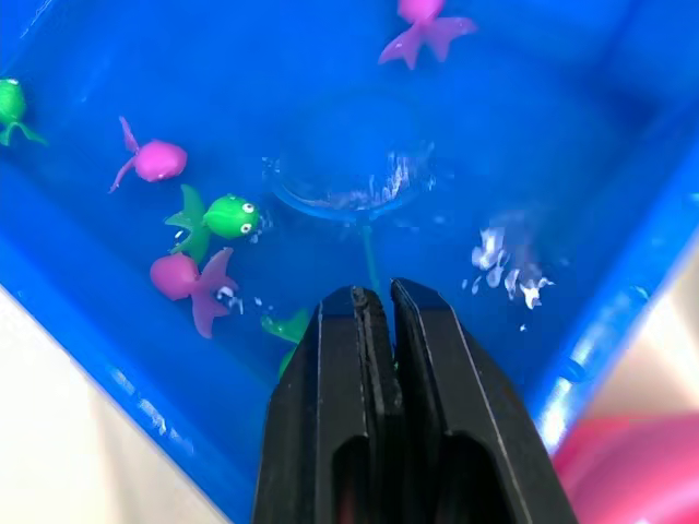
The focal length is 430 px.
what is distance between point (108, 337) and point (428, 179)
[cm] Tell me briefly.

I'd say 11.0 cm.

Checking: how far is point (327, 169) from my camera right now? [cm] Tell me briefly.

I'd say 15.7 cm.

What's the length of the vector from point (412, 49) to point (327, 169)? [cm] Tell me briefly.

Roughly 5.6 cm in a straight line.

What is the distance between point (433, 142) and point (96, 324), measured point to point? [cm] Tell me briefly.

12.2 cm or so.

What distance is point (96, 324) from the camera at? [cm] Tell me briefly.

About 11.4 cm from the camera.

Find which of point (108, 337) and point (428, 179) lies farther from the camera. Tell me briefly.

Point (428, 179), by depth.

